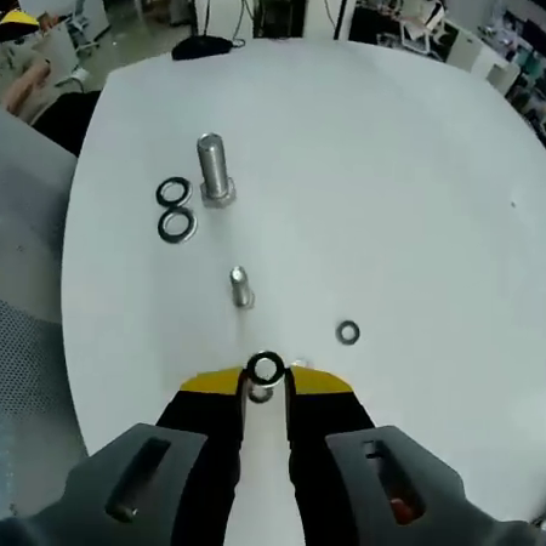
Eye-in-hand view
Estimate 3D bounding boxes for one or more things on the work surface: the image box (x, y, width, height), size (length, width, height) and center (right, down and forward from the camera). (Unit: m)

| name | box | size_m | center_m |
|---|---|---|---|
| silver metal bolt | [229, 266, 26, 43] | [0.015, 0.010, 0.060] | [-0.019, 0.012, 0.164] |
| silver metal bolt | [197, 133, 38, 74] | [0.027, 0.021, 0.068] | [-0.045, -0.076, 0.188] |

